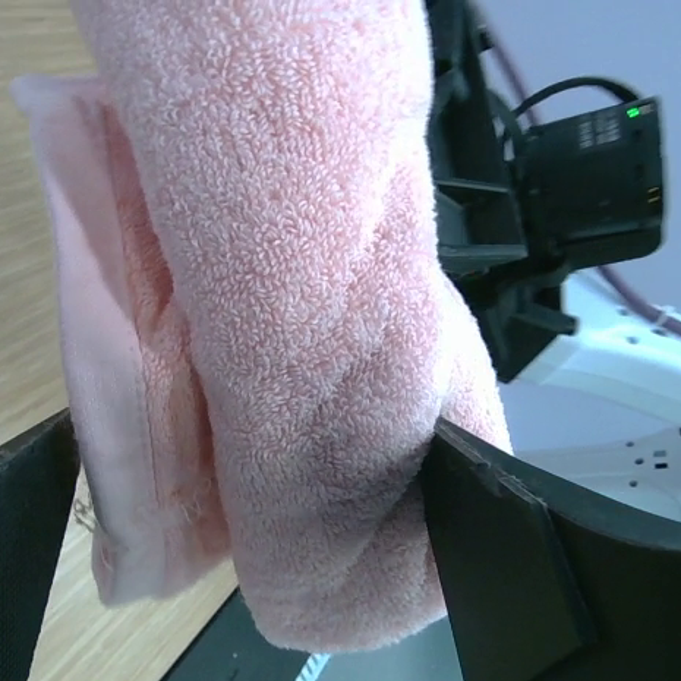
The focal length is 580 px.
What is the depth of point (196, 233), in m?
0.102
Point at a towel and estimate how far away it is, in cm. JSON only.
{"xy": [271, 340], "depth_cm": 10.7}
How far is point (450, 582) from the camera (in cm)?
12.2
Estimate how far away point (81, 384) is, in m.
0.112
